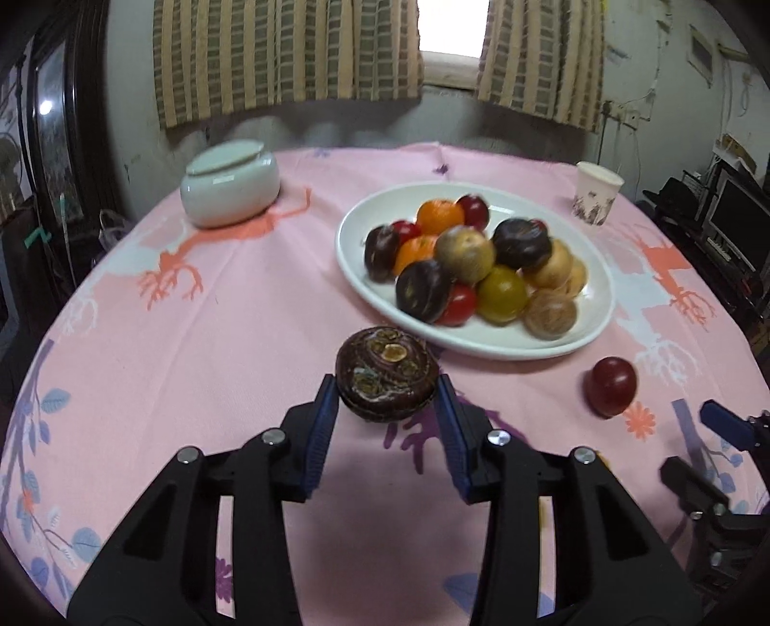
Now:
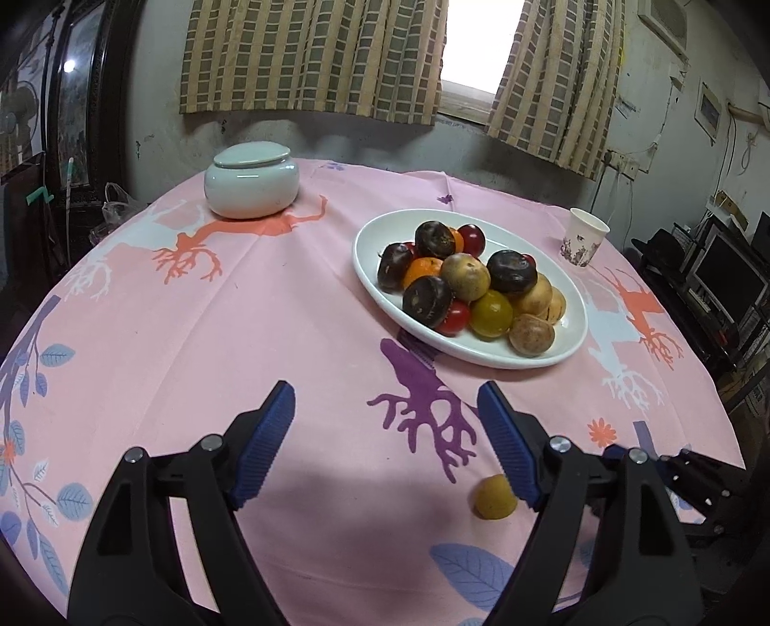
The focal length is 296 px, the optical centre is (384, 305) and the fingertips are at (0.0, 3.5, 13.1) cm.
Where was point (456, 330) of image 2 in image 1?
[463, 319]
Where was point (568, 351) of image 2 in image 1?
[599, 327]
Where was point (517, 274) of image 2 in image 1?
[527, 245]
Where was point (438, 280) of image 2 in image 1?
[432, 264]
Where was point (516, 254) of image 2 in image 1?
[524, 221]
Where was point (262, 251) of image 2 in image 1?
[244, 258]
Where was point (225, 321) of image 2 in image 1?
[207, 342]
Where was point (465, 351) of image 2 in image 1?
[472, 347]
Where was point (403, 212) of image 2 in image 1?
[392, 191]
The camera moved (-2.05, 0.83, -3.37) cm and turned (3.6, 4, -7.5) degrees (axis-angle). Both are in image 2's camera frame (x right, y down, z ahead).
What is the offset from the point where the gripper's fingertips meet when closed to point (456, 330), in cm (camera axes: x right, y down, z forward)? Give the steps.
In image 1: (463, 319)
Lens distortion: small
With the camera's turn undone = (463, 319) rotated by (-3.6, -4, 7.5) degrees = (438, 346)
Disparity in x = 438 - 456 = -18 px
Pixels from centre = 438 - 384 = 54 px
Depth = (focal length × move right - pixels from centre × move ahead) / disparity = (296 × (-2.05) - 54 × (-3.37)) / (-18) = (-606.8 - (-181.98)) / (-18) = -424.82 / (-18) = 23.6 cm
Right of the camera ≈ 5.9 cm
Down from the camera ≈ 2.0 cm
From the fingertips = (right, down, depth) - fingertips = (5.9, 2.0, 23.6) - (0.0, 3.5, 13.1) = (5.9, -1.5, 10.5) cm
Would closing now pinch that exact spot? no
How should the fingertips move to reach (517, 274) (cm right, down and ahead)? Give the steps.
In image 1: (527, 245)
Lens distortion: too large to triangulate
Depth ≈ 22.4 cm
Right of the camera ≈ 10.8 cm
Down from the camera ≈ -2.5 cm
From the fingertips = (right, down, depth) - fingertips = (10.8, -2.5, 22.4) - (0.0, 3.5, 13.1) = (10.8, -6.0, 9.3) cm
Would closing now pinch that exact spot? no
